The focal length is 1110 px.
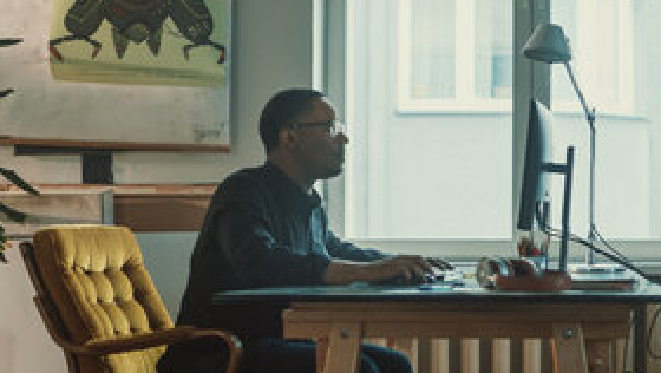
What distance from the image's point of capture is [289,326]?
2326 mm

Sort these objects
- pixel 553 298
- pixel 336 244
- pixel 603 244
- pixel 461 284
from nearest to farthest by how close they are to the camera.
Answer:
pixel 553 298
pixel 461 284
pixel 336 244
pixel 603 244

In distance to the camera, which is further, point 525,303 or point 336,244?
point 336,244

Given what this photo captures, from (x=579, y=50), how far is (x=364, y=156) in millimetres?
946

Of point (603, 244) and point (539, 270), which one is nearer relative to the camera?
point (539, 270)

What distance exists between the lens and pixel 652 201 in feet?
14.0

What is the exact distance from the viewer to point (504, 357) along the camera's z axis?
4075mm

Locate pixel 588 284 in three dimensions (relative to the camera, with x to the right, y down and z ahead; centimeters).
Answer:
(56, 21, 236)

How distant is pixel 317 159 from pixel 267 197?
208 millimetres

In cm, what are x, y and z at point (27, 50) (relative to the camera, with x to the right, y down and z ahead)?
(-110, -49, 432)

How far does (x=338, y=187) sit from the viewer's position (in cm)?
442

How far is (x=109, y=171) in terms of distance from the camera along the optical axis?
431cm

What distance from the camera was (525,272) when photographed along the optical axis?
228 cm

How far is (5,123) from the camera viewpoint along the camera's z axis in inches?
169

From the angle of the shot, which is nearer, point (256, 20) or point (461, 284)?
point (461, 284)

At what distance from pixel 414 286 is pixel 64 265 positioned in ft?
3.16

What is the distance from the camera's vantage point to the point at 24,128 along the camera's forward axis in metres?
4.30

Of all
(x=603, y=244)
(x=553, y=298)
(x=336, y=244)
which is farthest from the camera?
(x=603, y=244)

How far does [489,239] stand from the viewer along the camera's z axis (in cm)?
434

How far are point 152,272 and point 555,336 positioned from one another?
212 cm

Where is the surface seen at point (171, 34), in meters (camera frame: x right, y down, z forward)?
(-0.57, -0.56, 4.24)

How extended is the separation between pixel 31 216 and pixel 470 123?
64.8 inches

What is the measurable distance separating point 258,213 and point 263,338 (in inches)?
13.1
